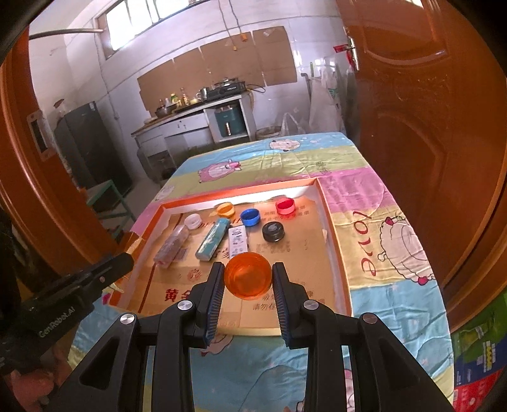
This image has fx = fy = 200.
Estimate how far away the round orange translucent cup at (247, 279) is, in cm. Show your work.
Real size ≈ 3.1 cm
Edges: (247, 251), (247, 300)
Size in pixels = 300 − 251 = 49 px
Distance from the camera = focal length × real size / size in pixels = 200 × 3.1 / 49 = 12.7 cm
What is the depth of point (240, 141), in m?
1.703
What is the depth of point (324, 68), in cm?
145.3
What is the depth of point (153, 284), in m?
0.250
